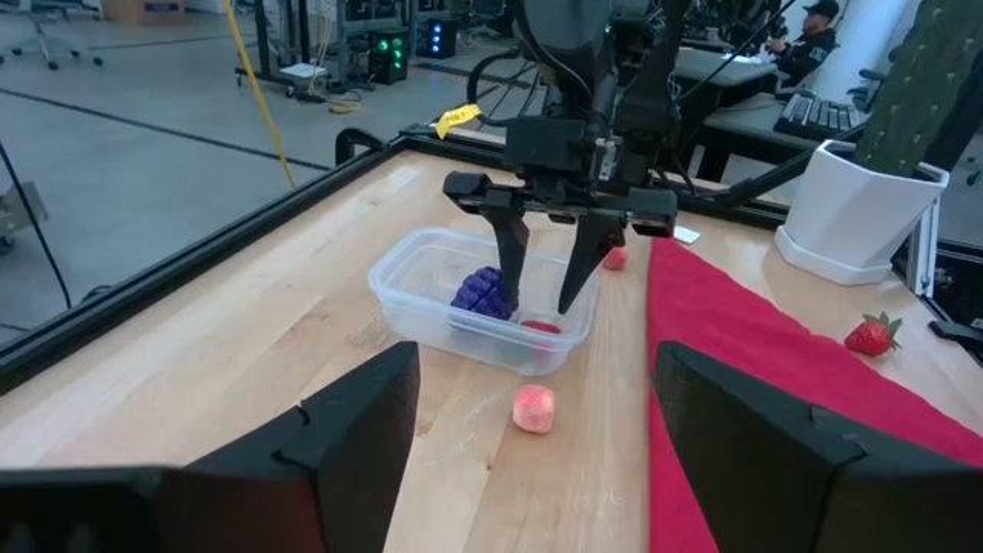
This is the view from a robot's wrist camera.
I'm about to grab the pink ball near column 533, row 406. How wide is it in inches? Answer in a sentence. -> Measured across, the pink ball near column 533, row 406 comes to 1.0in.
